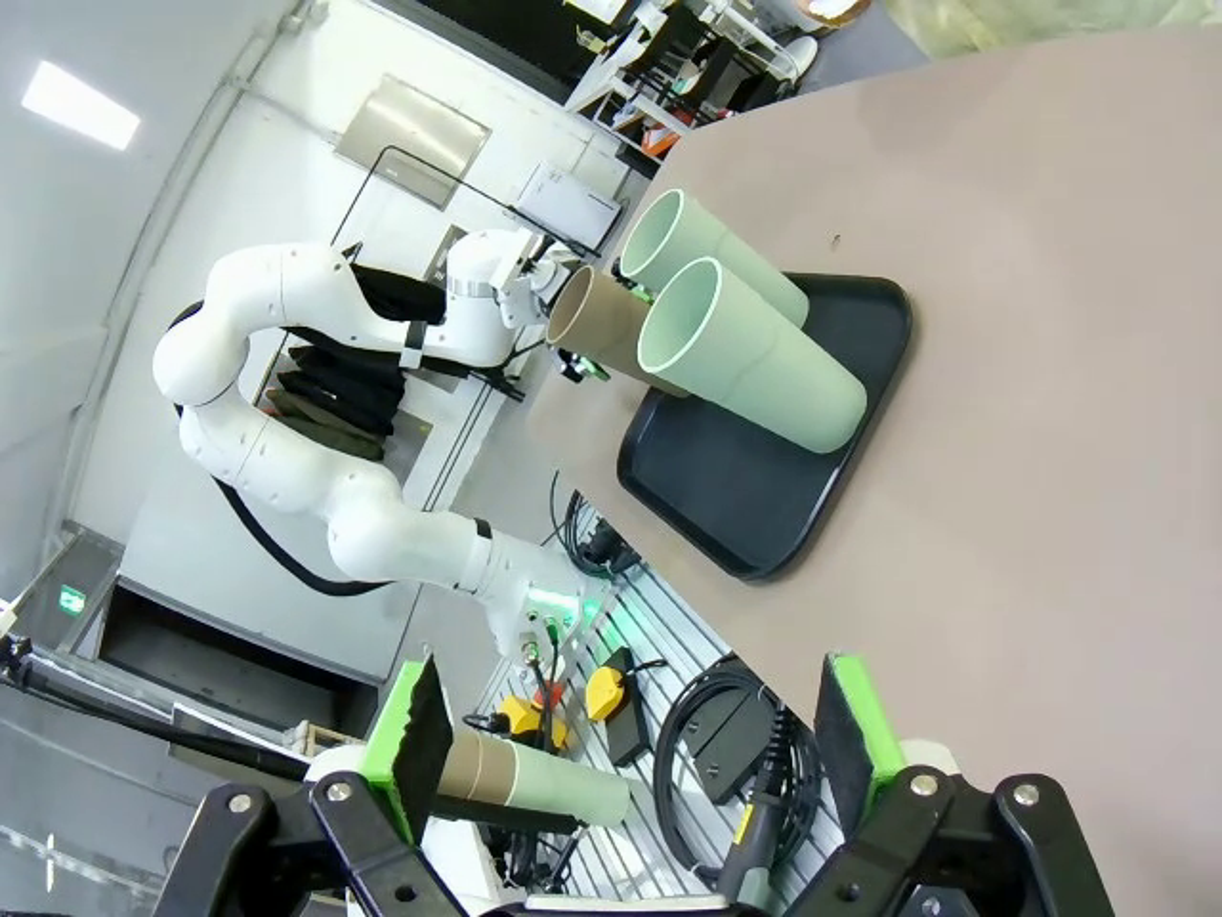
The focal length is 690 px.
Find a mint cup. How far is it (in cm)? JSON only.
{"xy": [711, 339], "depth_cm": 41.7}
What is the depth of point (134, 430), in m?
3.606
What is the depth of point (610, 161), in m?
4.238
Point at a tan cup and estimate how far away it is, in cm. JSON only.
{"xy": [596, 319], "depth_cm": 63.2}
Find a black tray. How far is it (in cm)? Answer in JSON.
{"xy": [732, 486], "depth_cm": 59.8}
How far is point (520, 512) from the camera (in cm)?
346.1
